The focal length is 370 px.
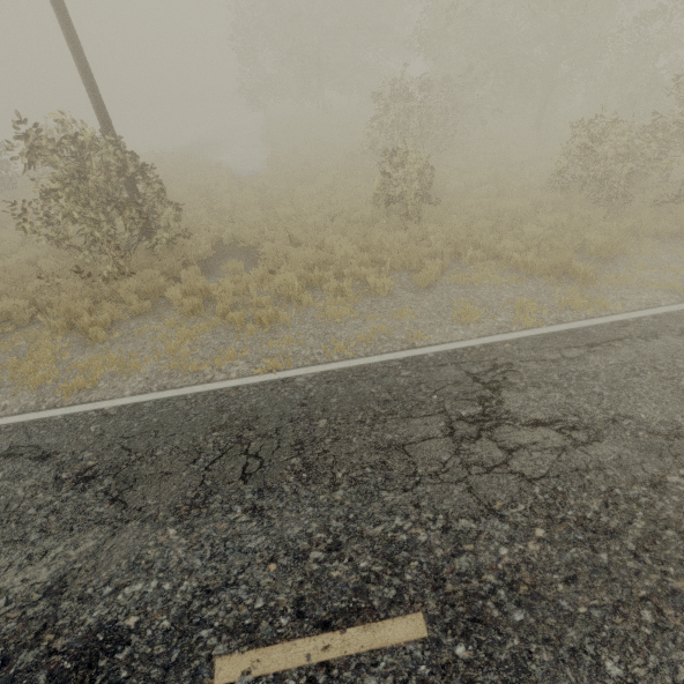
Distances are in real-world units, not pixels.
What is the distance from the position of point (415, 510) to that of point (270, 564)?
5.11 ft

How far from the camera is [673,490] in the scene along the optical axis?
383 centimetres

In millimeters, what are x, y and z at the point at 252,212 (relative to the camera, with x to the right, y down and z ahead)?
(-3172, -4604, 13204)

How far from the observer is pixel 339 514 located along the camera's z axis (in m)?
3.94

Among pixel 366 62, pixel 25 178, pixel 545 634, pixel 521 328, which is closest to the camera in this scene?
pixel 545 634

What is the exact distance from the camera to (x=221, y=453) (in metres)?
4.75

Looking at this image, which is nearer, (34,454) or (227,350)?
(34,454)

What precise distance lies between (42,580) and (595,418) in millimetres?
6425

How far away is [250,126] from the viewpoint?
33.1 m

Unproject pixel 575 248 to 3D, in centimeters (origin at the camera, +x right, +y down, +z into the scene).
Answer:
(543, -215, 854)

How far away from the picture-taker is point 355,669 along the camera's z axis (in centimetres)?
292

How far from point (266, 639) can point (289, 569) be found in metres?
0.56

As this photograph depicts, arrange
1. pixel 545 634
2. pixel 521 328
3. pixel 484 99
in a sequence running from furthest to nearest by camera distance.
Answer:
1. pixel 484 99
2. pixel 521 328
3. pixel 545 634

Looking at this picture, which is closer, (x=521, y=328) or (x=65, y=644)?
(x=65, y=644)

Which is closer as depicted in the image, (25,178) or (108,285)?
(108,285)

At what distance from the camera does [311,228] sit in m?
11.2

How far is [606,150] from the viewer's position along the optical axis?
9835 millimetres

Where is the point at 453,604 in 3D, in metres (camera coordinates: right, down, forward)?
(0.98, 2.30, 3.20)

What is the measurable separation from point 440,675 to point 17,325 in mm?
10109

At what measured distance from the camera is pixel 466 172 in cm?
1381

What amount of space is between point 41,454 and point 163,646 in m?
3.33

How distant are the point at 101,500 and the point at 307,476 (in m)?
2.44

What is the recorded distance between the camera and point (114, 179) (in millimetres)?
9158
